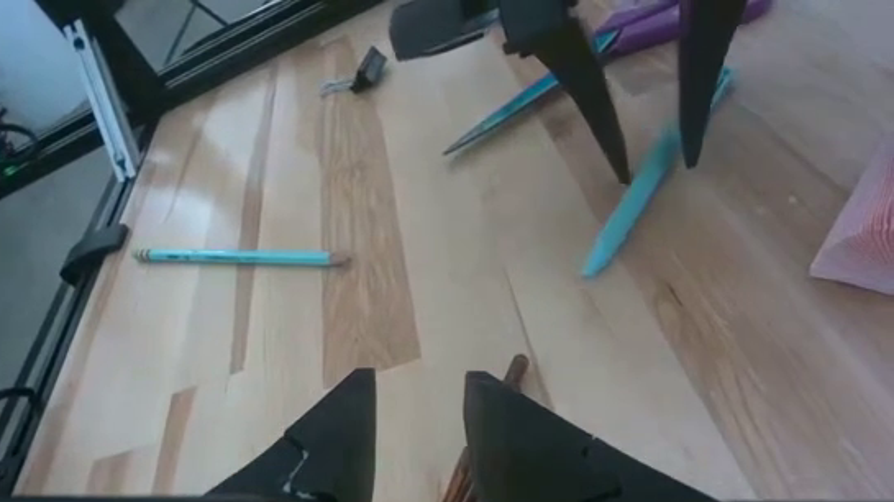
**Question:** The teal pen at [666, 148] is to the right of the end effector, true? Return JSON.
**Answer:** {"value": true}

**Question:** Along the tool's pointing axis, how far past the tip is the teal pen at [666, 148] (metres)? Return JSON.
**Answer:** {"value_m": 0.15}

